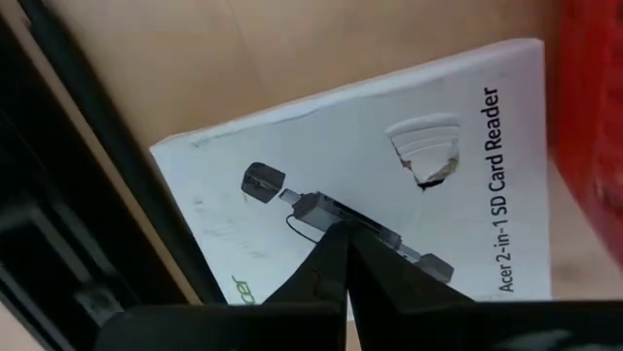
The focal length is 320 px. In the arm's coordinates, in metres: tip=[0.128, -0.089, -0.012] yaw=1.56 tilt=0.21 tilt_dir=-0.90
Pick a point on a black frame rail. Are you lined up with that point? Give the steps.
Black frame rail: at (88, 167)
Where the gripper would land: (344, 226)
Offset right in the image ≈ -0.096 m
Offset up in the image ≈ 0.018 m
Image right, in the arm's axes = (cos(yaw), sin(yaw)) = (cos(1.56), sin(1.56)) = (0.011, 1.000)
Image up, in the arm's axes = (-sin(yaw), cos(yaw)) = (-1.000, 0.011)
Move = offset right × image right + offset up × image up = -0.096 × (0.011, 1.000) + 0.018 × (-1.000, 0.011) = (-0.019, -0.096) m
Target = tip + move = (0.128, -0.089) + (-0.019, -0.096) = (0.109, -0.185) m
Length of the move = √((-0.019)² + (-0.096)²) = 0.098 m
Lined up (within 0.02 m)? 0.098 ≥ 0.02, so no
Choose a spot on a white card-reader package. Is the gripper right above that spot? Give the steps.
White card-reader package: at (389, 175)
Where the gripper would land: (344, 226)
Offset right in the image ≈ 0.014 m
Offset up in the image ≈ 0.021 m
Image right, in the arm's axes = (cos(yaw), sin(yaw)) = (cos(1.56), sin(1.56)) = (0.011, 1.000)
Image up, in the arm's axes = (-sin(yaw), cos(yaw)) = (-1.000, 0.011)
Move = offset right × image right + offset up × image up = 0.014 × (0.011, 1.000) + 0.021 × (-1.000, 0.011) = (-0.021, 0.014) m
Target = tip + move = (0.128, -0.089) + (-0.021, 0.014) = (0.107, -0.075) m
Length of the move = √((-0.021)² + 0.014²) = 0.025 m
Lined up (within 0.02 m)? 0.025 ≥ 0.02, so no
